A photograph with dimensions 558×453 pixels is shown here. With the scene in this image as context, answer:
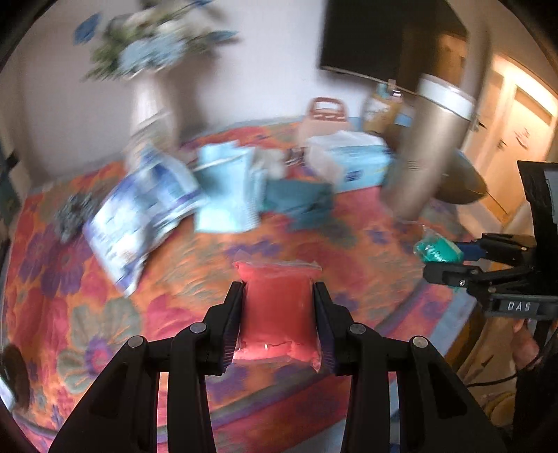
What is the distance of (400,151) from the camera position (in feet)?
0.746

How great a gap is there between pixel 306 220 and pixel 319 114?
8.14 inches

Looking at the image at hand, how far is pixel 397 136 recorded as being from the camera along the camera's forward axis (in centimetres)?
38.4

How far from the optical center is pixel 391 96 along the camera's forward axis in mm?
439

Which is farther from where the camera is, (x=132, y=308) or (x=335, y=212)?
(x=335, y=212)

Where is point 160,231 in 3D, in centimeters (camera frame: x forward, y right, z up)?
(16.8, -10.1, 0.2)

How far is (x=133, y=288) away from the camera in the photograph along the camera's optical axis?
0.162m

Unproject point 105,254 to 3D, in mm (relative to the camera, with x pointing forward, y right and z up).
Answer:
(152, -159, -20)

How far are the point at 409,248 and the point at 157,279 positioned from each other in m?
0.284

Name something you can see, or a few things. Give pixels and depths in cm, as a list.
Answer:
- teal cloth (296, 199): 23.8 cm
- white vase (150, 105): 24.6 cm
- green pouch (438, 249): 14.0 cm
- tall bronze cylinder (425, 146): 18.7 cm
- soft red pouch (277, 310): 9.7 cm
- tissue box (352, 160): 25.0 cm

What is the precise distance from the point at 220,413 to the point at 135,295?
0.126 m

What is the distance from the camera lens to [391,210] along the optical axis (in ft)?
0.870

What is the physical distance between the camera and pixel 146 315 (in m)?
0.151

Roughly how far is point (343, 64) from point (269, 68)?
0.570 feet

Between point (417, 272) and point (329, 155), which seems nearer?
point (417, 272)

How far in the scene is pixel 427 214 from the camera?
11.14 inches

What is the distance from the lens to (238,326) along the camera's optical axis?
0.090 m

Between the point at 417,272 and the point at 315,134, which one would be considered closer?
the point at 417,272
